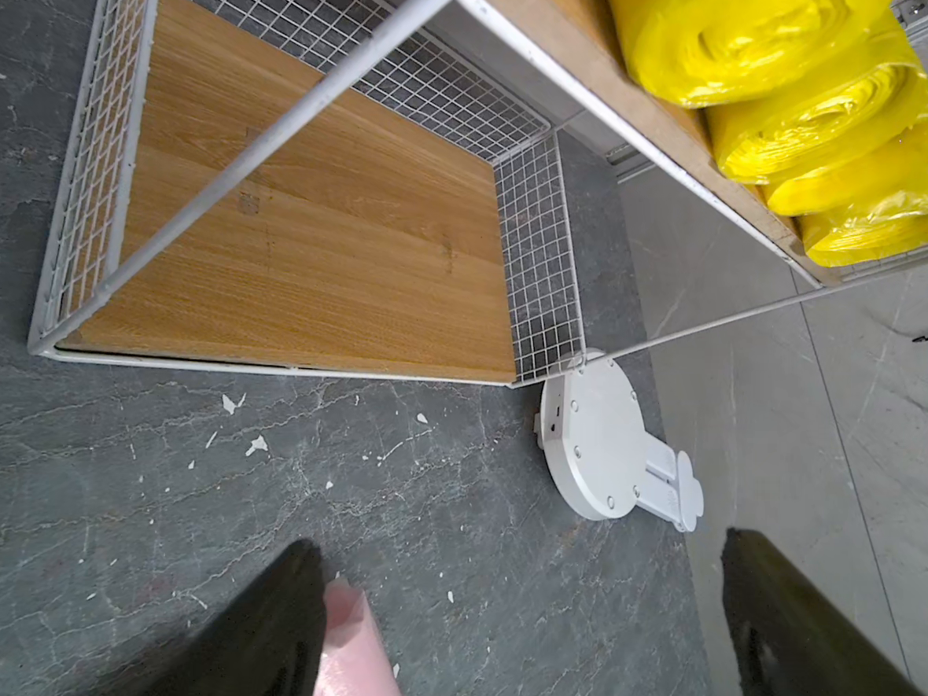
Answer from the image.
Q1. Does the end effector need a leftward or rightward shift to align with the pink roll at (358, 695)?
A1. left

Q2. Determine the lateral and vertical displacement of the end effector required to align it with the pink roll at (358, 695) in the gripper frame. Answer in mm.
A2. left by 74 millimeters, down by 172 millimeters

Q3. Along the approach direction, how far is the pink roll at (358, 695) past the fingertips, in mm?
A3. approximately 67 millimeters

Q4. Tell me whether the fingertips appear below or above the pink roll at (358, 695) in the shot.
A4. above

